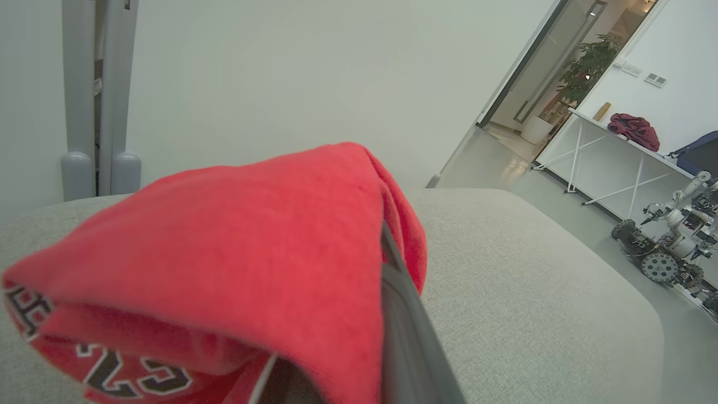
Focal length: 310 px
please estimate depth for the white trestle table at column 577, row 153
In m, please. Depth: 3.250 meters.
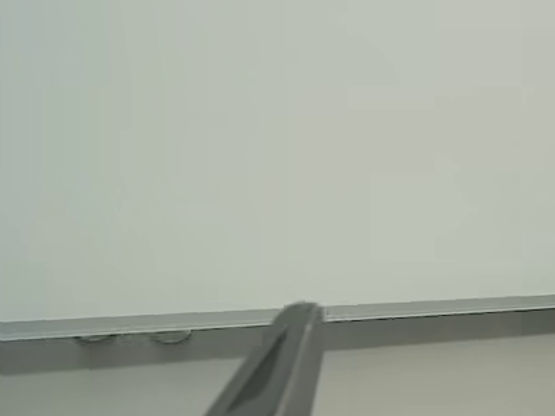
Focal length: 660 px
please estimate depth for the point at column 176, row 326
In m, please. Depth: 0.674 meters.
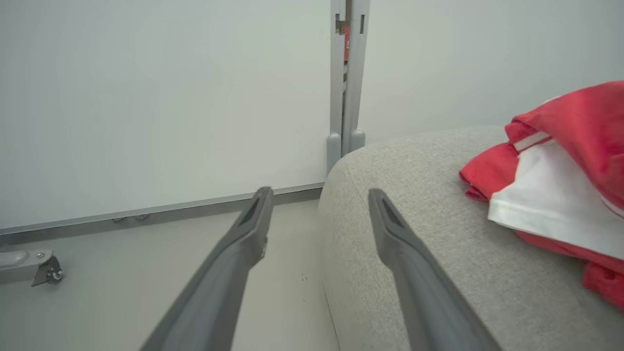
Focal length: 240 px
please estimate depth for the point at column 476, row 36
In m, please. Depth: 0.554 meters.
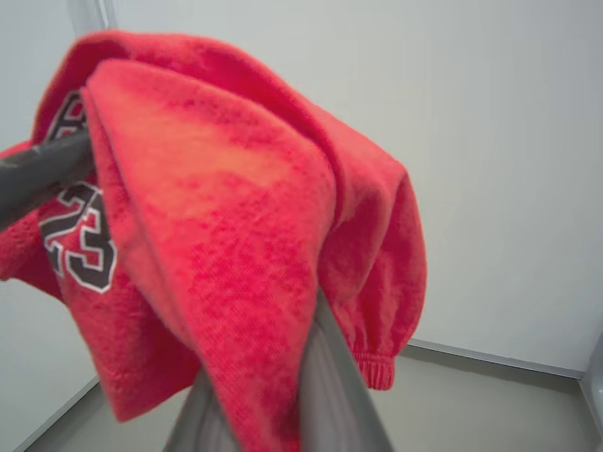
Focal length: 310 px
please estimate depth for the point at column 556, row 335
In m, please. Depth: 0.587 meters.
